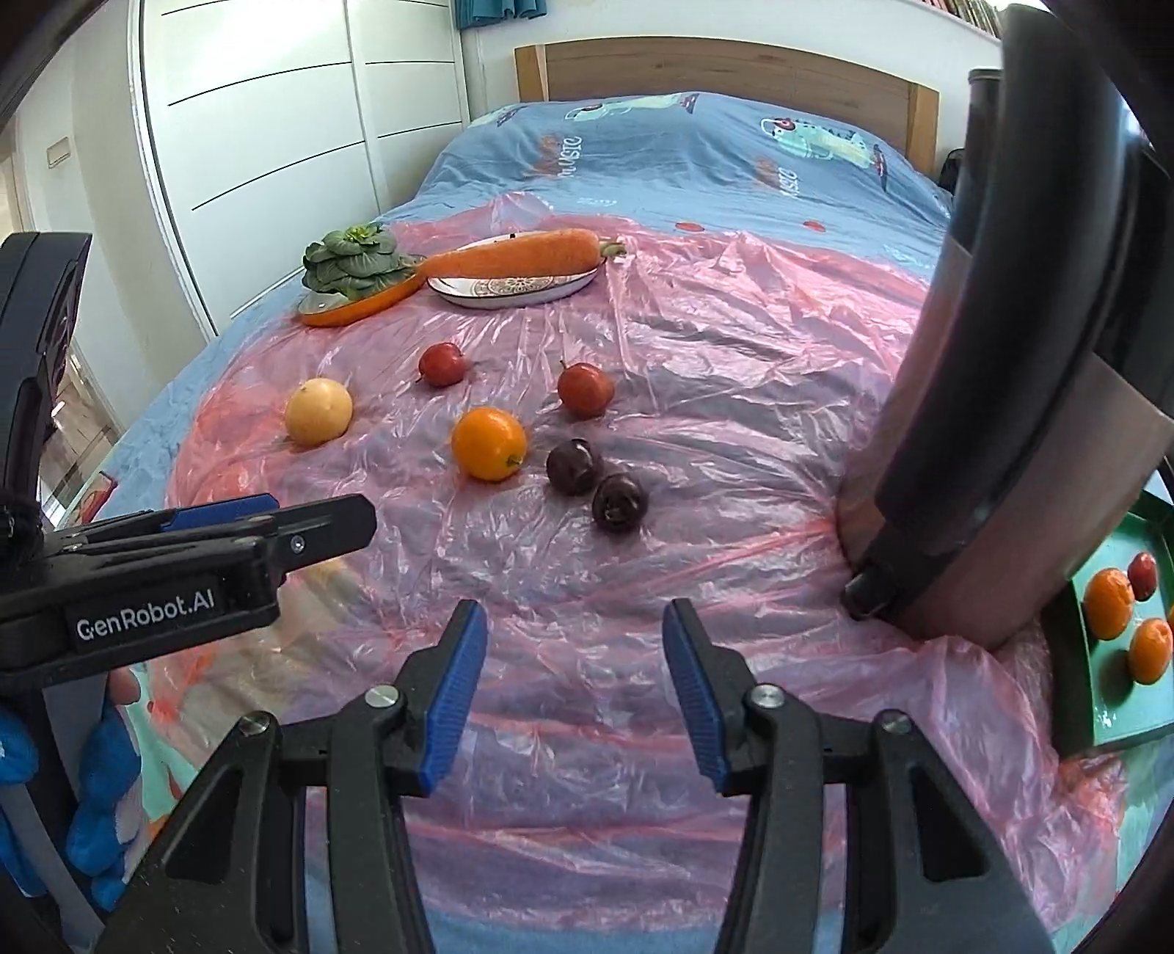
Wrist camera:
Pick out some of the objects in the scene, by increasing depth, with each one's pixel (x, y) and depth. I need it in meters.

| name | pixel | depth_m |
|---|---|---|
| orange fruit | [488, 444] | 0.235 |
| yellow round fruit | [320, 411] | 0.275 |
| red cherry | [444, 365] | 0.301 |
| orange carrot | [572, 251] | 0.394 |
| white patterned plate | [512, 292] | 0.396 |
| orange carrot | [348, 314] | 0.411 |
| green leafy vegetable | [358, 262] | 0.418 |

